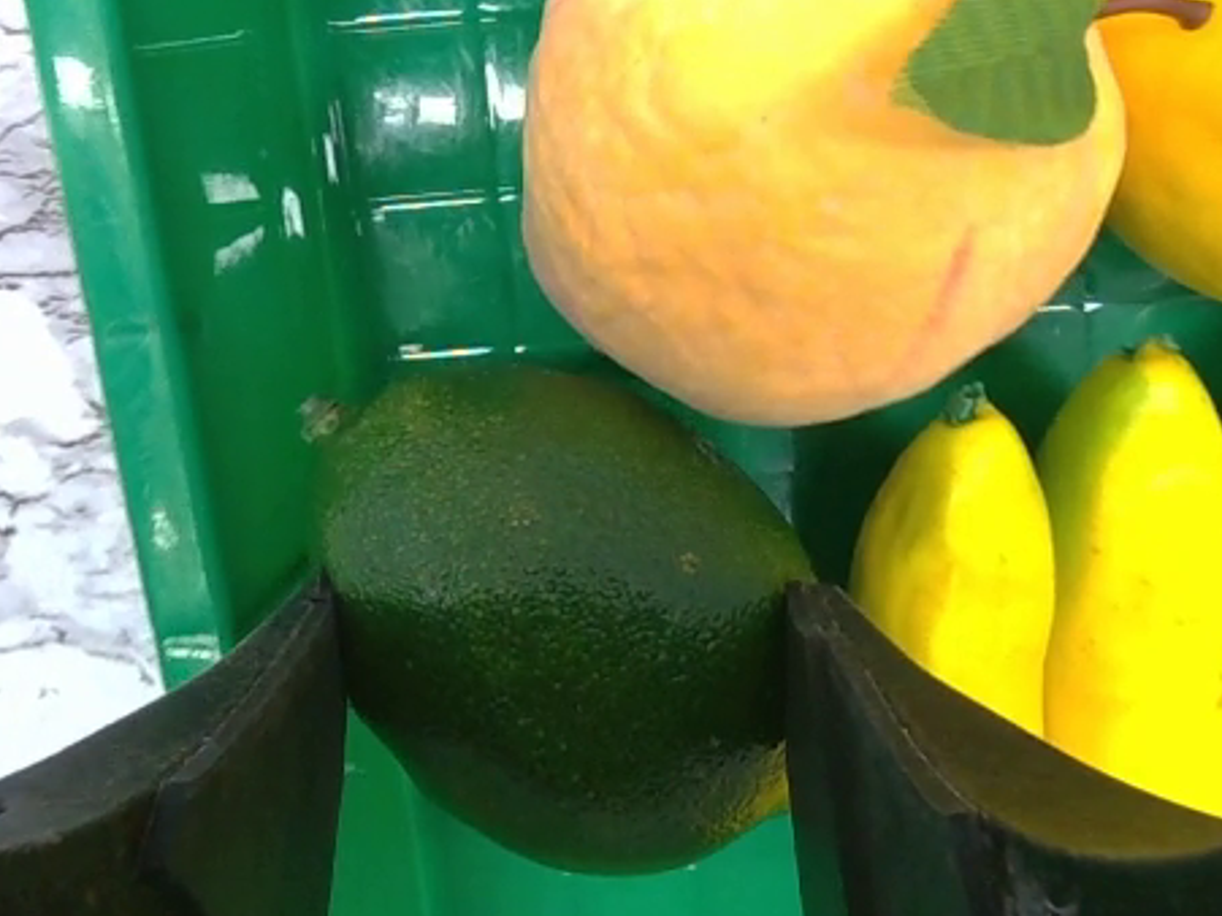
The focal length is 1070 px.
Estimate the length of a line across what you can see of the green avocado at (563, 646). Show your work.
Physical span ~ 6.7 cm
Endpoints: (563, 372), (563, 868)
Span in pixels = 868 - 372 = 496 px
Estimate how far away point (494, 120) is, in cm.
18.3
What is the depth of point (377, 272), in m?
0.189
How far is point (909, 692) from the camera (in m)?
0.100
